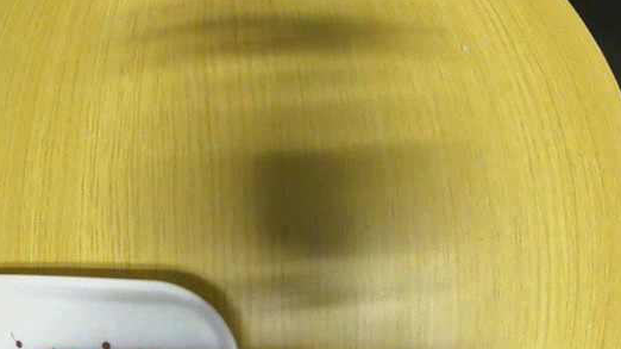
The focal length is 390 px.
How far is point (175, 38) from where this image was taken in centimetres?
17.0

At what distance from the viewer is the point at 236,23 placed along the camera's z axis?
0.171 metres

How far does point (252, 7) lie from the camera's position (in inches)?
6.86

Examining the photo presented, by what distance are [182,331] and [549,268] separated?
6.15 inches

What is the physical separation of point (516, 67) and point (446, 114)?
2.29 inches

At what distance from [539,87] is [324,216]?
5.23 inches

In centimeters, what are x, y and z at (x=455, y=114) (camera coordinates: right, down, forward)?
(6.2, -3.1, 15.9)

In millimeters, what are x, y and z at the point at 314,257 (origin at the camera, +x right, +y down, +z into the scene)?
(2, 35, 143)

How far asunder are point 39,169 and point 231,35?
116mm

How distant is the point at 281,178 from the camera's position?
15.1 cm

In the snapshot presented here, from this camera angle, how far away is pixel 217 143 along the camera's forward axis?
0.508 ft

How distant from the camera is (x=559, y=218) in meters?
0.148

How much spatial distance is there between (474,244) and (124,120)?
15.8 centimetres

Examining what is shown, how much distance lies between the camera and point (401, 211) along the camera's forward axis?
0.148 meters

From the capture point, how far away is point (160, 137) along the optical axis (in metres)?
0.156

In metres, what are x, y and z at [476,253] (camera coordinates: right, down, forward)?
(0.067, 0.032, 0.144)

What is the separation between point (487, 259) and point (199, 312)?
0.115 meters

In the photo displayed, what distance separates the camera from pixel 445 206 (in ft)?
0.487
